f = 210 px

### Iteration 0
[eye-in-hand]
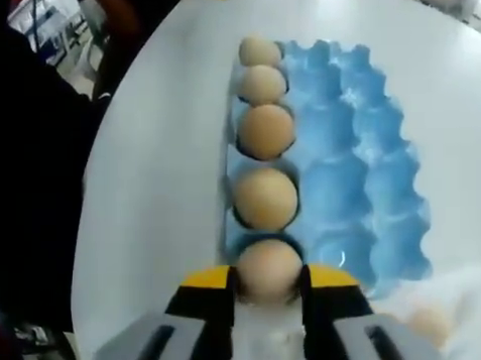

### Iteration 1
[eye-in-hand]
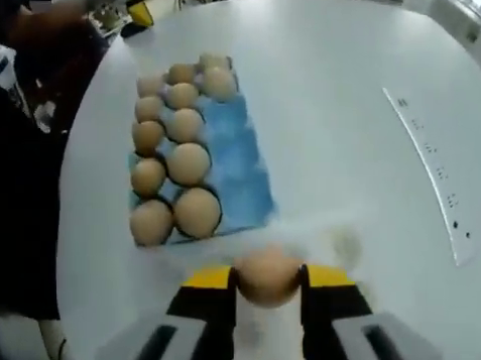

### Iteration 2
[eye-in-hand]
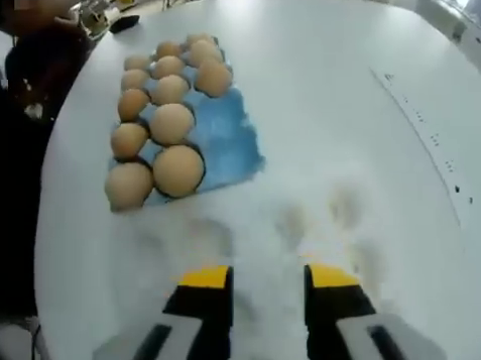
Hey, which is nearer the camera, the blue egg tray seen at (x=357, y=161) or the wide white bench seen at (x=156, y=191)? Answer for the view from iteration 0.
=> blue egg tray
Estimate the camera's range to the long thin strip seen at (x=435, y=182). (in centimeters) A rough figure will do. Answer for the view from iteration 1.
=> 19
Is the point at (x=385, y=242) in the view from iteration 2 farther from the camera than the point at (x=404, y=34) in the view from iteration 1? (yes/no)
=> no
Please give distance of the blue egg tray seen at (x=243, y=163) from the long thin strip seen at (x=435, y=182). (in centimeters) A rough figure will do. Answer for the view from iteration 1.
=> 25
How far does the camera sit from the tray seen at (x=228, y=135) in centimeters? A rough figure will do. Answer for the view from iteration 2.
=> 18
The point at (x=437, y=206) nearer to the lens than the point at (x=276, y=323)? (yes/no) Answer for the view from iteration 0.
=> no
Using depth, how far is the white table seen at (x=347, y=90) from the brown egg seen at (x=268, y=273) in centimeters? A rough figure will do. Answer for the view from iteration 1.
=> 28
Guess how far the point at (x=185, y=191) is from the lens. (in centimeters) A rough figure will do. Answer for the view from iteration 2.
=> 15
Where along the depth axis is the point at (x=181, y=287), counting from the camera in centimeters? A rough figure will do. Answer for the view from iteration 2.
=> 9
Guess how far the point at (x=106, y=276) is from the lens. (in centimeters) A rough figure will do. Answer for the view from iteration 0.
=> 17
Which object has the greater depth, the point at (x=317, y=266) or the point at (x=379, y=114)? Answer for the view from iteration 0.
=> point at (x=379, y=114)
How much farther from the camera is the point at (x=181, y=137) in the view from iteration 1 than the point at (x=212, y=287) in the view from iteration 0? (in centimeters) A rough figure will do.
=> 12
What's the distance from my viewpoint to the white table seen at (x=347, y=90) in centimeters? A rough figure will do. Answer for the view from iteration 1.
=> 26
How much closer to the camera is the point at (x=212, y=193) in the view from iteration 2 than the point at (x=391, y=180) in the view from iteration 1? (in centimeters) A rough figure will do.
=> 4
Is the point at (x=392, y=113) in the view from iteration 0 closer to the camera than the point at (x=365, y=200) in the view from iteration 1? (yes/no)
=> yes
